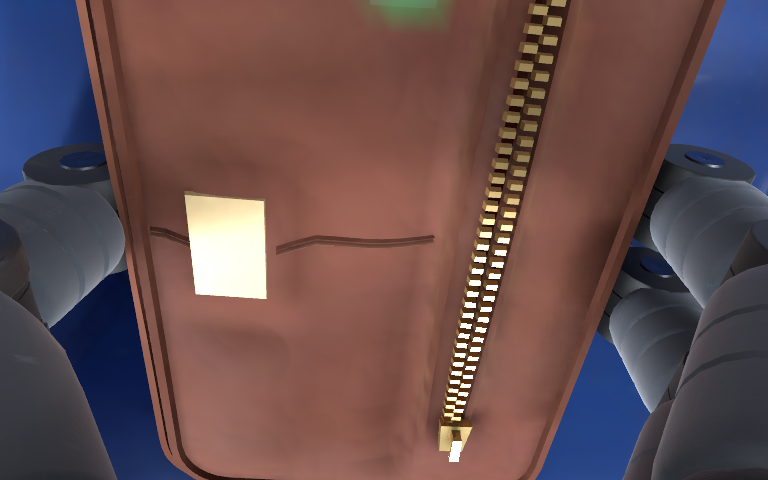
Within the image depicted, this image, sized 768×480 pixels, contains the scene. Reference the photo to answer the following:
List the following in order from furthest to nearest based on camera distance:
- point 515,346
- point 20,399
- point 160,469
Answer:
point 160,469 > point 515,346 > point 20,399

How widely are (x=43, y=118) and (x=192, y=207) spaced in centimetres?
16.1

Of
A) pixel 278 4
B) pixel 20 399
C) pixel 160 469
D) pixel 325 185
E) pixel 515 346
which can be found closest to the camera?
pixel 20 399

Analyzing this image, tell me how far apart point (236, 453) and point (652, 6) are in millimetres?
150

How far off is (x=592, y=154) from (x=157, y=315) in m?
0.109

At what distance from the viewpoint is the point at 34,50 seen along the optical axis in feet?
0.698

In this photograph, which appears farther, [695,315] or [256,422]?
[256,422]

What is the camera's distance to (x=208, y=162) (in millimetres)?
108

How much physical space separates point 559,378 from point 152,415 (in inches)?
6.97

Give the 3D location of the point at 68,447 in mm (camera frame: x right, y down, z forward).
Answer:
(-37, 24, 60)

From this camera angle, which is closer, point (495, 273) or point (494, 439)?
point (495, 273)

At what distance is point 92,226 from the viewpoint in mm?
108

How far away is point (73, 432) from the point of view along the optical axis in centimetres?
6.3

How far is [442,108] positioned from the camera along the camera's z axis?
0.357 feet

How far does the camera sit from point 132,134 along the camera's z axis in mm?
106

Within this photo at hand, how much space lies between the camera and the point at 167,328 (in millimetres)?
132

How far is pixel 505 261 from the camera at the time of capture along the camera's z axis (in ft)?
0.412

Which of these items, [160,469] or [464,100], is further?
[160,469]

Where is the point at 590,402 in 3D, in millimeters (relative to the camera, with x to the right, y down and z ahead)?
(101, 80, 254)

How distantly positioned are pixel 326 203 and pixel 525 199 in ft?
0.147

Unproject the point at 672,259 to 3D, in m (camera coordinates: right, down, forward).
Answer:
(0.061, 0.004, 0.110)

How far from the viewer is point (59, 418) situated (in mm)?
63

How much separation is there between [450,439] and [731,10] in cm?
24.9
